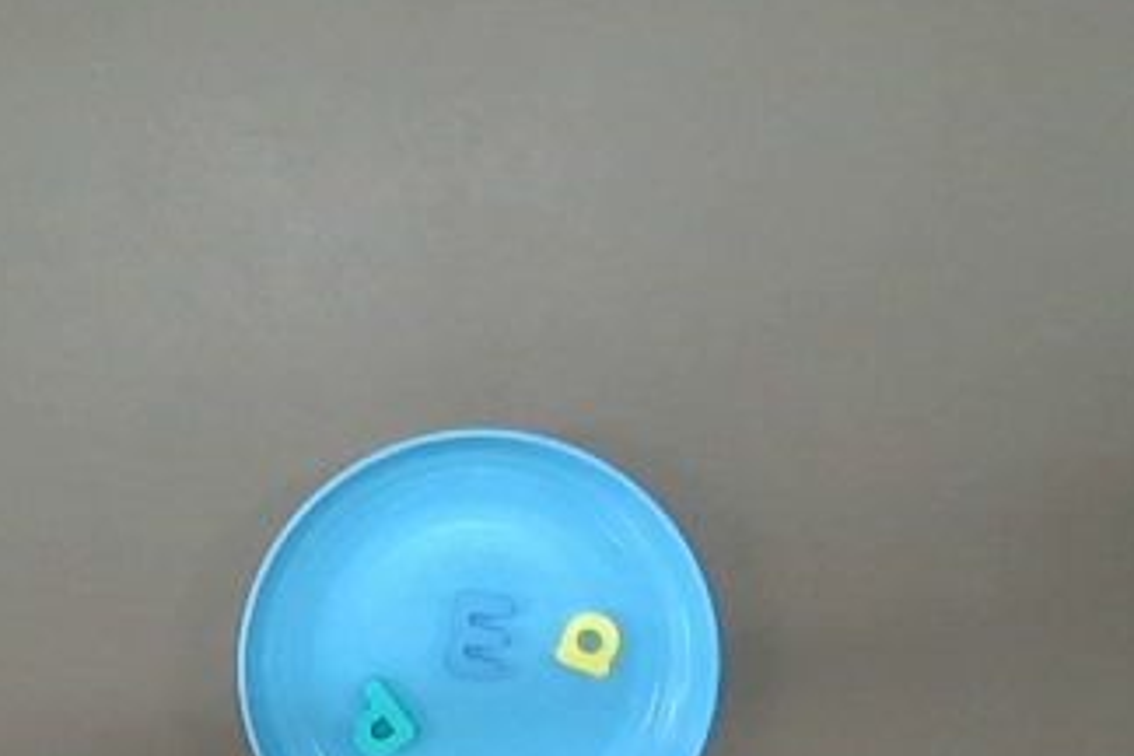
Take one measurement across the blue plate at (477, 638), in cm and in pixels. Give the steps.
Physical size ≈ 19.6 cm
Opposite edges: (239, 665), (719, 665)
Size in pixels = 719 - 239 = 480 px
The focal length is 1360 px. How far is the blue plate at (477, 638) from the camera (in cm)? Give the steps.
Depth = focal length * physical size / size in pixels = 1360 * 19.6 / 480 = 55.5 cm
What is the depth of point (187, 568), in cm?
57.4
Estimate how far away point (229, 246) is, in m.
0.556
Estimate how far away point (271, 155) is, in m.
0.551
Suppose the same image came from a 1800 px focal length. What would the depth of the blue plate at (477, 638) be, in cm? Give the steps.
Depth = focal length * physical size / size in pixels = 1800 * 19.6 / 480 = 73.5 cm
